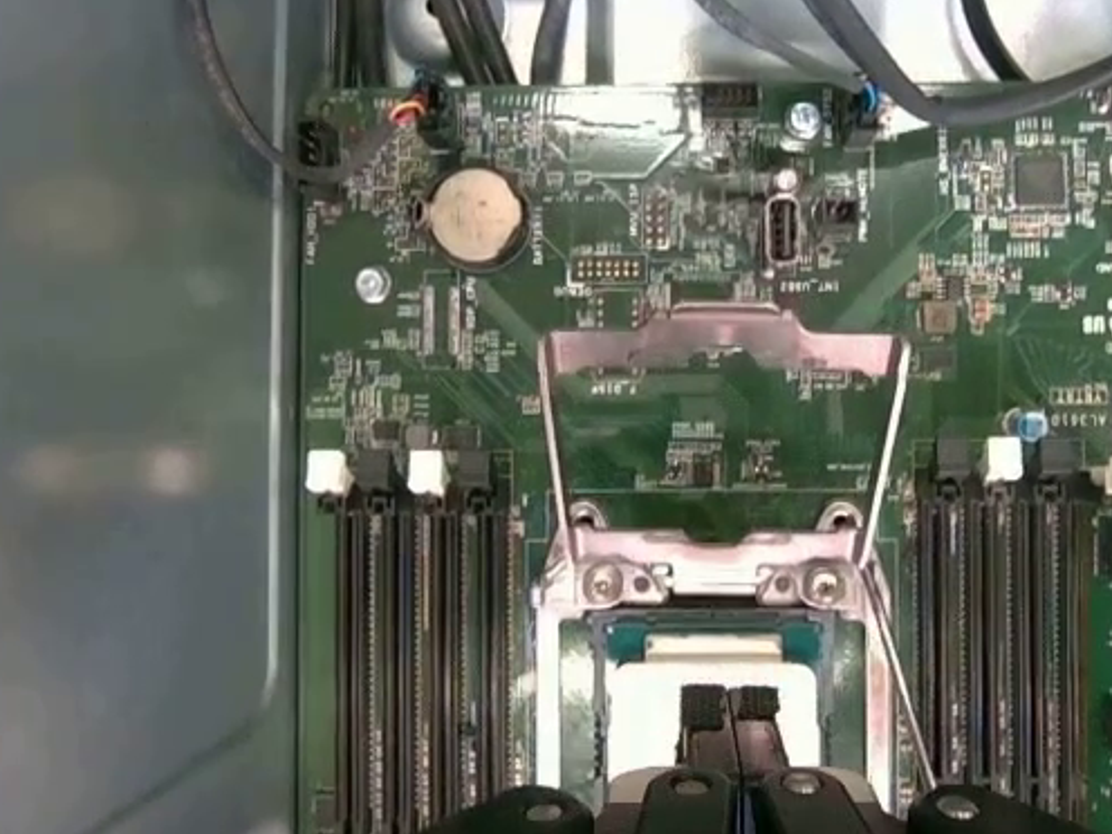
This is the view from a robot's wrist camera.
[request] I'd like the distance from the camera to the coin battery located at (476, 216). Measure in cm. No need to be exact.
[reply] Looks like 19 cm.
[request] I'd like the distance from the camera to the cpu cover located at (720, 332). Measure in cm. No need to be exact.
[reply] Looks like 19 cm.
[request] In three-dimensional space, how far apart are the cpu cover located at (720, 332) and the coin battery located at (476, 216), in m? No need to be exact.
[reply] They're about 0.06 m apart.
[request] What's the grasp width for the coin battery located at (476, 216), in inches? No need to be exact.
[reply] 1 in wide.
